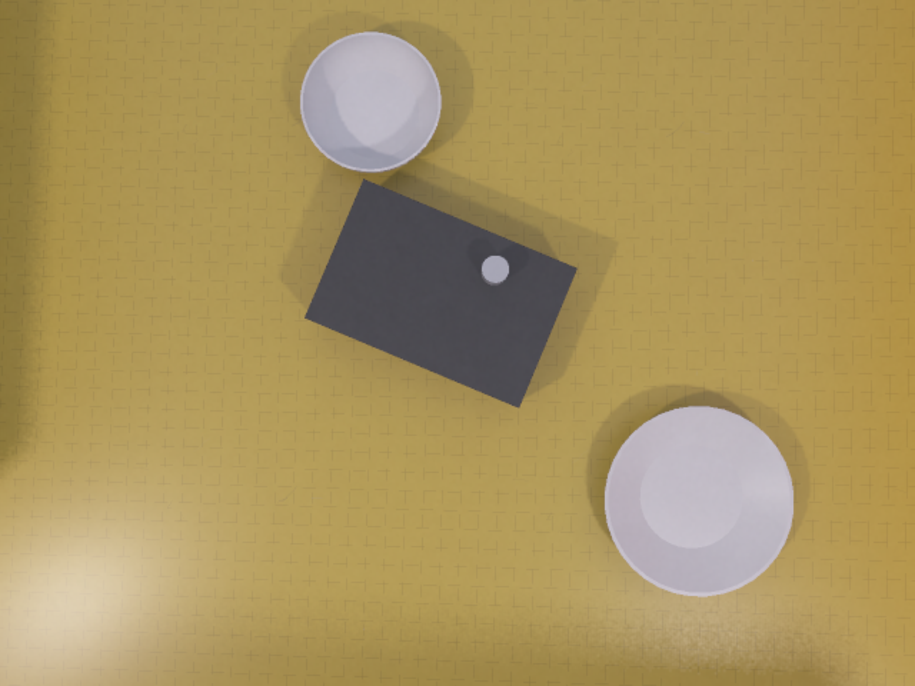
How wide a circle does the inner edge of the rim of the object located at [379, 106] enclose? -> ~11.0 centimeters.
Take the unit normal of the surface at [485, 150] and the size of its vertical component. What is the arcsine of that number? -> ~90°.
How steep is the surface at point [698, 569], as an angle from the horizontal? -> ~32°.
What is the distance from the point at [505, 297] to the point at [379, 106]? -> ~20.1 centimeters.
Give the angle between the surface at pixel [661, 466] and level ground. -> ~1°.
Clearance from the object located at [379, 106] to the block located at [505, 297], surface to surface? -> ~0.9 centimeters.
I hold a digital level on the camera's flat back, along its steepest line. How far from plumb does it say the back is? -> ~89°.
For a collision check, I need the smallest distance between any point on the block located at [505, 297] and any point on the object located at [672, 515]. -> ~9.0 centimeters.
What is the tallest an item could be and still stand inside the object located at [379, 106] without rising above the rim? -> ~2.7 centimeters.
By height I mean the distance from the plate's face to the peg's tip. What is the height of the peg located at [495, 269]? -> ~1.8 centimeters.
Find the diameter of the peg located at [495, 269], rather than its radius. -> ~2.1 centimeters.
